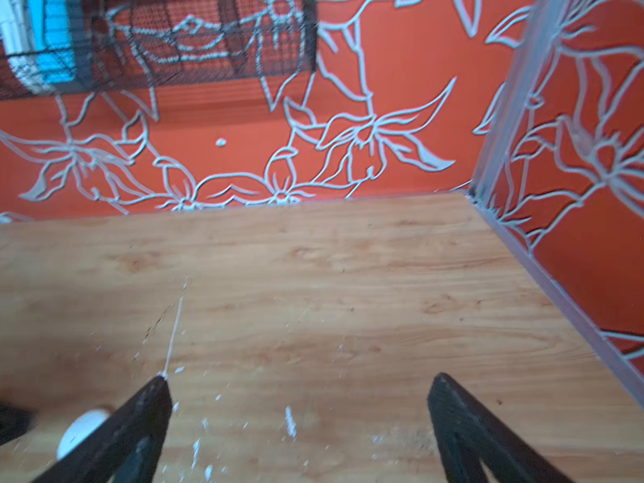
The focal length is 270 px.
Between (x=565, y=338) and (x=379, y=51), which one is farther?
(x=379, y=51)

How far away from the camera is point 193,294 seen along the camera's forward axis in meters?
0.434

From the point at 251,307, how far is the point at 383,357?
0.657 feet

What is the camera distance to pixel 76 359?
0.356 m

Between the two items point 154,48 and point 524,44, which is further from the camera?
point 524,44

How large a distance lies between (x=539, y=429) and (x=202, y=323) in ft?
1.375

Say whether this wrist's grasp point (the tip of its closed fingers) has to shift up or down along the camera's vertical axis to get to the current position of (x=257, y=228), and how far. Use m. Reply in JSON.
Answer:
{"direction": "up", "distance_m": 0.073}

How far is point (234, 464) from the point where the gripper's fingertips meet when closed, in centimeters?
25.9

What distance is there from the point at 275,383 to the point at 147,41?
0.555 m

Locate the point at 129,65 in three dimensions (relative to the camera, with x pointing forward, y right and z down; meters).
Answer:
(0.443, -0.340, -0.292)

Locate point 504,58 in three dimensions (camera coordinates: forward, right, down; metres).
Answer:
(0.509, 0.329, -0.312)

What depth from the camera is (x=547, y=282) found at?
0.444 meters

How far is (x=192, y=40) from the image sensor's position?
1.440 ft

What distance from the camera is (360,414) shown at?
0.311m

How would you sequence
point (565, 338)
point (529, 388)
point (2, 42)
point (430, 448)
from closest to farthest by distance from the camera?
point (430, 448) → point (529, 388) → point (565, 338) → point (2, 42)

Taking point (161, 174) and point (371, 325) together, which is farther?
point (161, 174)

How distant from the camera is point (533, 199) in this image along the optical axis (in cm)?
53.4

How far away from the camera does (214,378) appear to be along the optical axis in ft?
1.112

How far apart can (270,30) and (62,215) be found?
26.00 inches

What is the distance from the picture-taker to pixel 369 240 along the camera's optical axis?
52.2 cm

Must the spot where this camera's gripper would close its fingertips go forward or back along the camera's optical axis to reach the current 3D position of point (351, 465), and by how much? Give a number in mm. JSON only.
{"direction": "forward", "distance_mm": 183}

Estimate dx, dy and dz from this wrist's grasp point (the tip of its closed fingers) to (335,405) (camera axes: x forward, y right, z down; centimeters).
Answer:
(22.2, 2.3, 12.8)

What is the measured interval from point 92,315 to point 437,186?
0.726 m

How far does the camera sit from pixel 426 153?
611 millimetres

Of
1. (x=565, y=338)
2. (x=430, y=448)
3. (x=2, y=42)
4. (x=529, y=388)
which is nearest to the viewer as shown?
(x=430, y=448)

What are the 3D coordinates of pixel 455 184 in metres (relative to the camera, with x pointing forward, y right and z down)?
(0.662, 0.312, -0.127)

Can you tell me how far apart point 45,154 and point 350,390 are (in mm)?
757
